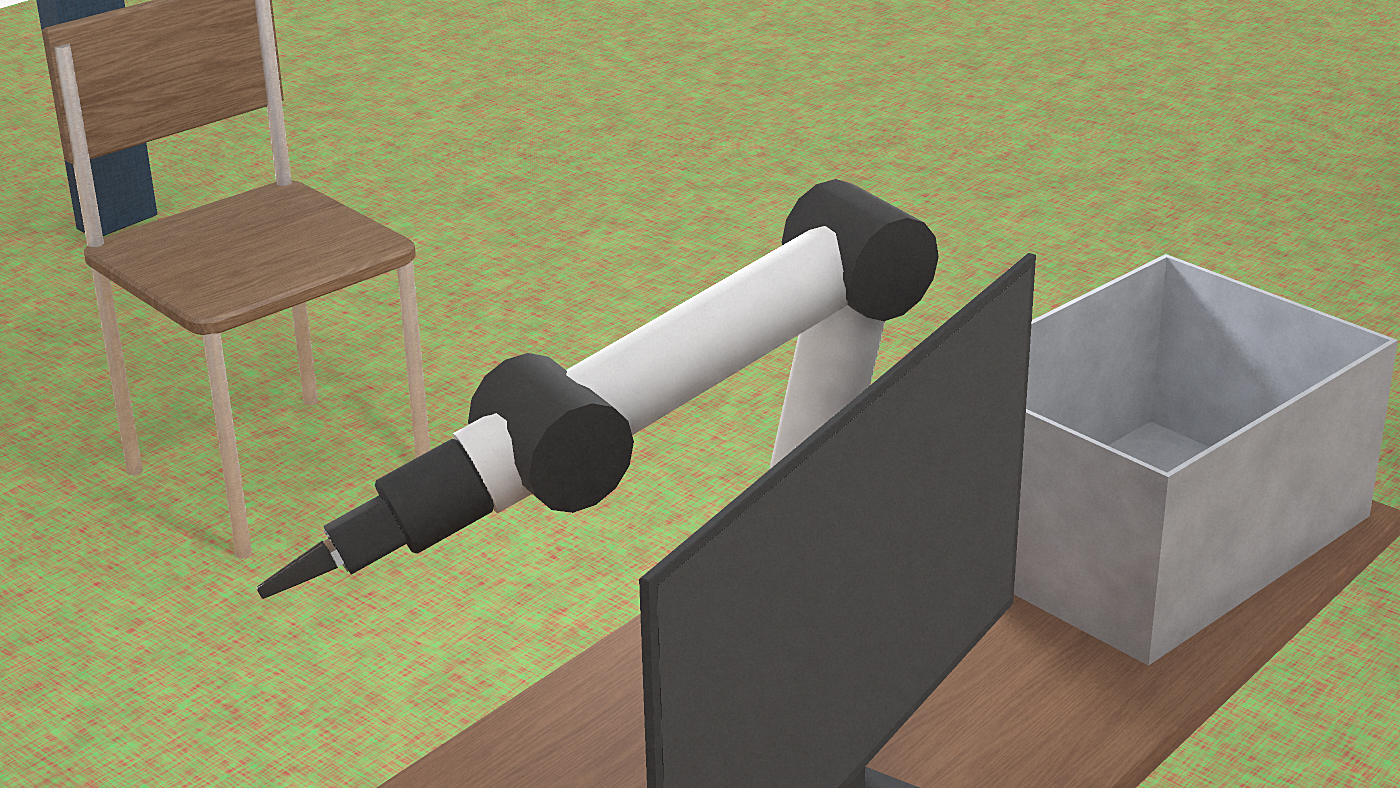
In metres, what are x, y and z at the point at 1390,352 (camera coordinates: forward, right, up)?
(2.228, 0.730, 0.044)

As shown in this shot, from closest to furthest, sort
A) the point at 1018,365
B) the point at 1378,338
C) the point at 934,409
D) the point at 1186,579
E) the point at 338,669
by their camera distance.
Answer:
1. the point at 934,409
2. the point at 1018,365
3. the point at 1186,579
4. the point at 1378,338
5. the point at 338,669

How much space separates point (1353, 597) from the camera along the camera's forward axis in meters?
3.449

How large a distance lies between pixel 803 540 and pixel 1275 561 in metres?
0.815

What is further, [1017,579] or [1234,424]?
[1234,424]

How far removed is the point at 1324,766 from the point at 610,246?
2144mm

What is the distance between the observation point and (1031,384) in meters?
2.319

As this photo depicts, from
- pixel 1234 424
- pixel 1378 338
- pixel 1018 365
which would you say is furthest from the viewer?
pixel 1234 424

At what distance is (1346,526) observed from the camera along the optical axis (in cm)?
230.5

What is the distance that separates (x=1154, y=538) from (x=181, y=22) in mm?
2197

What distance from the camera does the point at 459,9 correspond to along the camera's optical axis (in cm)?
613.3

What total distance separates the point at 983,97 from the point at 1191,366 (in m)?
3.090

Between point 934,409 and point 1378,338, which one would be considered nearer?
point 934,409

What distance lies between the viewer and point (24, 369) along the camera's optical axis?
422.8 cm

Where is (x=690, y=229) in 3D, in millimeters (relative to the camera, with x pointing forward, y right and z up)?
(4760, -21, 372)

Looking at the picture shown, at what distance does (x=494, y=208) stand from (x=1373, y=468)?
9.505 feet

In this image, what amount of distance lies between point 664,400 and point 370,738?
62.55 inches

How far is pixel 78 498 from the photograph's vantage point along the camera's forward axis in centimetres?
379.2

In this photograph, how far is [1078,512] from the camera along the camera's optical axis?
2103 mm

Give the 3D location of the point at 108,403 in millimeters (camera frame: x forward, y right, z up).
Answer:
(4098, -1150, -18)

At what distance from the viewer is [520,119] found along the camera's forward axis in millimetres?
5367

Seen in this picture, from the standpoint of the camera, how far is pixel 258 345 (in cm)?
430.1
